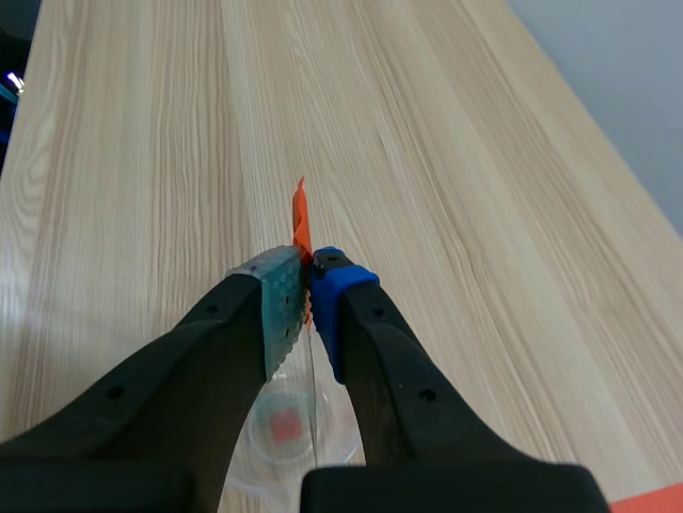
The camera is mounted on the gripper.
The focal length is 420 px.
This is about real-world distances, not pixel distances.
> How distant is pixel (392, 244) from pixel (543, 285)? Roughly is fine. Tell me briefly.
My estimate is 0.13 meters.
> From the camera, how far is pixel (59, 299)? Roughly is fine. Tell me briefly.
Maybe 0.31 meters.
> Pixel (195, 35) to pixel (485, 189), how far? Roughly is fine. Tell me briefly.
That's roughly 0.37 meters.
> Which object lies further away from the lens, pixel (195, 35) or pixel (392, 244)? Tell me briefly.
Probably pixel (195, 35).
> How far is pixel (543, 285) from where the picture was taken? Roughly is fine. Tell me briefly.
The depth is 0.35 meters.
